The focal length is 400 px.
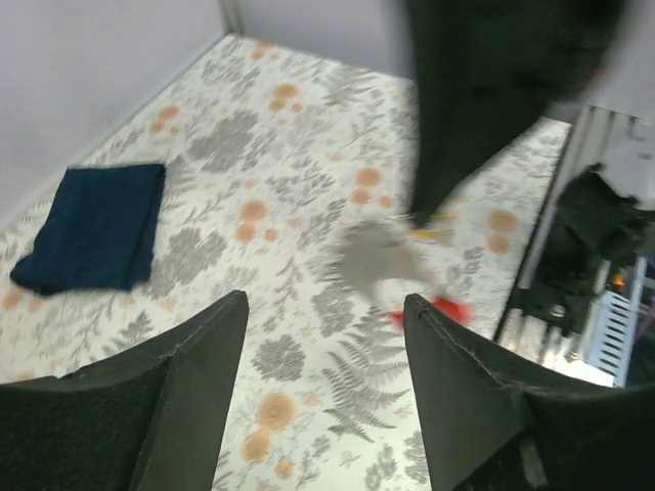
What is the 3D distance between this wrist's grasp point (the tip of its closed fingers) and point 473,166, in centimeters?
8.9

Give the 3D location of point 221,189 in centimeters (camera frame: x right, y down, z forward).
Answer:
(-16.9, -9.6, 62.0)

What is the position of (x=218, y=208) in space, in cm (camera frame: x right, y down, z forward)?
(-16.8, -6.5, 60.0)

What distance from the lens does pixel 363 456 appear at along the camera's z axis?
41.1cm

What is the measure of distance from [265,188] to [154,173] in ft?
0.594

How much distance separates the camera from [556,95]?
0.503 feet

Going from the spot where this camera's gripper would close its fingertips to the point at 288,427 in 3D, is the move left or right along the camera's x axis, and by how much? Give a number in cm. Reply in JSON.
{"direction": "left", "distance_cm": 4.2}

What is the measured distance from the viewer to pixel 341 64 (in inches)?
30.37

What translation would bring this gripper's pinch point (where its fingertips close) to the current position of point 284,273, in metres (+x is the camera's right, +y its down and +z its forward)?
(-0.058, 0.012, 0.384)

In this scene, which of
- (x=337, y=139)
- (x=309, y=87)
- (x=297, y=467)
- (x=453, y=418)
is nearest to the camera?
(x=453, y=418)

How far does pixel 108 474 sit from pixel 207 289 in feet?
1.574

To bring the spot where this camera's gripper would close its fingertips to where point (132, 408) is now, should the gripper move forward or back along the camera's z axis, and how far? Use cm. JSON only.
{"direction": "back", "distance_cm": 8.2}

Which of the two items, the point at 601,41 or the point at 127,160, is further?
the point at 127,160

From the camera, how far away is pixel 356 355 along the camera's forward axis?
1.534 ft

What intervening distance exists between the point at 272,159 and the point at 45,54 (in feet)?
1.210

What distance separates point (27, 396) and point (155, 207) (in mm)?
606

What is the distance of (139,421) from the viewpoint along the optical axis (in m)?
0.070

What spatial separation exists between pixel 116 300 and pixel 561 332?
22.14 inches

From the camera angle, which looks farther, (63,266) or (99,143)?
(99,143)

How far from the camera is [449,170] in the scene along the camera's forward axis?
160 mm

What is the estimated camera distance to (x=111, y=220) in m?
0.570

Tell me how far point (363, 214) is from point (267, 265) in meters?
0.156

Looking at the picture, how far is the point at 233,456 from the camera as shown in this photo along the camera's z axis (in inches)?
16.50

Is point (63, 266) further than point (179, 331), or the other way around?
point (63, 266)

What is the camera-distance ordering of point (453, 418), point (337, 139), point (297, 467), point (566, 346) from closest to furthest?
point (453, 418), point (297, 467), point (566, 346), point (337, 139)

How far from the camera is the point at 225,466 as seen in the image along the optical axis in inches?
16.31

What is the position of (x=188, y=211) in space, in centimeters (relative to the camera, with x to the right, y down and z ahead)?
(-21.4, -6.0, 60.2)
